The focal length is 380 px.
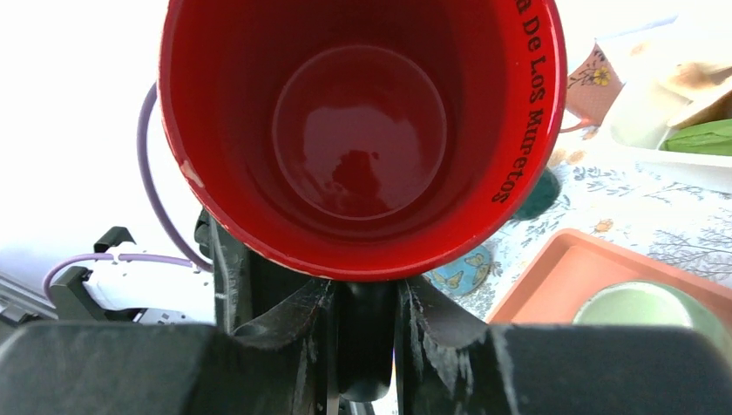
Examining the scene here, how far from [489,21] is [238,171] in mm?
90

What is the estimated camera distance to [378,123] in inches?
5.92

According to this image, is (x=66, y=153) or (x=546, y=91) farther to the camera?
(x=66, y=153)

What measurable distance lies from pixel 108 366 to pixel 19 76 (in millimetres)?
894

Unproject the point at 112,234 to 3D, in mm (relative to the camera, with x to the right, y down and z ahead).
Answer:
(-295, 31, 438)

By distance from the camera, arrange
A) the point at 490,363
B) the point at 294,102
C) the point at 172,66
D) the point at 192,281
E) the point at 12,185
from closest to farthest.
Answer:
the point at 490,363
the point at 172,66
the point at 294,102
the point at 192,281
the point at 12,185

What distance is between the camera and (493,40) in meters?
0.120

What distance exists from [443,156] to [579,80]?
0.422 m

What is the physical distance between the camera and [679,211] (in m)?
0.355

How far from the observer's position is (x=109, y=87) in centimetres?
69.0

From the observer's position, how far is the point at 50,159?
0.706 metres

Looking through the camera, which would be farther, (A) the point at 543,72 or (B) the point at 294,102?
(B) the point at 294,102

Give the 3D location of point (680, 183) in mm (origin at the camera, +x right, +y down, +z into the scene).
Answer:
(316, -24, 372)

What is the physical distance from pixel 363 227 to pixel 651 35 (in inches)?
25.29

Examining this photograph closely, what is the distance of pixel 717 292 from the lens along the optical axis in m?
0.260

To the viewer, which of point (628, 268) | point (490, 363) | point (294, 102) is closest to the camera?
point (490, 363)

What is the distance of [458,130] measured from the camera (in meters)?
0.145

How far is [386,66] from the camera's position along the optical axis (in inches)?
5.88

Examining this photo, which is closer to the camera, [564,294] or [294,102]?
[294,102]

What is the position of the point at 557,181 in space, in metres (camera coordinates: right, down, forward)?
(0.262, -0.035, 0.512)

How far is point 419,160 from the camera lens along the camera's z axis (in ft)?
0.495

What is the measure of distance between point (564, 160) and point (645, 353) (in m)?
0.579

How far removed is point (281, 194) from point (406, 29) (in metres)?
0.076
